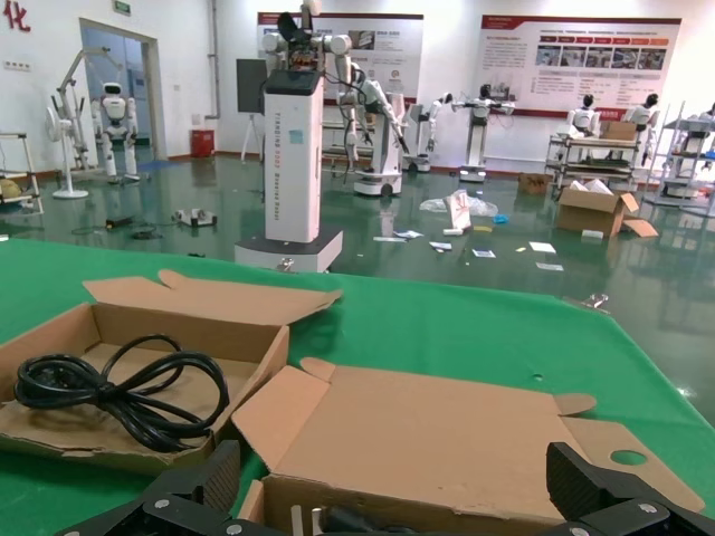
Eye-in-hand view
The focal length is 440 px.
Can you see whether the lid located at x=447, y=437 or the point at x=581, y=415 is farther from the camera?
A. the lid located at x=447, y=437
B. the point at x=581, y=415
B
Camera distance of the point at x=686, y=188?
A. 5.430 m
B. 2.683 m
A
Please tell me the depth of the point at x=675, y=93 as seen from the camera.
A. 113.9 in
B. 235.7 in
B
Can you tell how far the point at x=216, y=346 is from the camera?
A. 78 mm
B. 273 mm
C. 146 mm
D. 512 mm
D
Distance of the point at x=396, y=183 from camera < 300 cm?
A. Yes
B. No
B
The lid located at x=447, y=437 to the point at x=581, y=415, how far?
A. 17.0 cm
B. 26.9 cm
A
